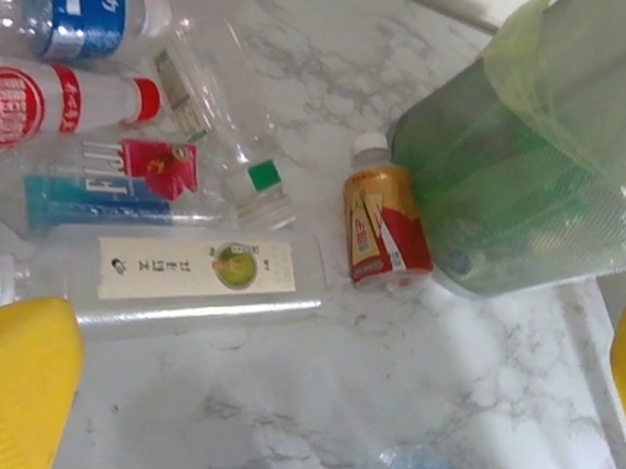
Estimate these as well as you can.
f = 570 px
Left or right: which way does the red label seen at (9, 107) travel to reach the white label seen at (142, 268) in this shot? Format: JSON
Answer: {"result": "right"}
Should the gripper translate right or left in the image frame to increase separation from the blue label seen at (89, 2)? Format: JSON
Answer: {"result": "right"}
Judging by the image, which way, down or up, should the white label seen at (142, 268) go to reach the red label seen at (9, 107)? Format: JSON
Answer: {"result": "up"}
The blue label seen at (89, 2) doesn't move. Which direction in the frame, up or down, does the red label seen at (9, 107) have to travel to reach it? Format: JSON
Answer: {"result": "up"}
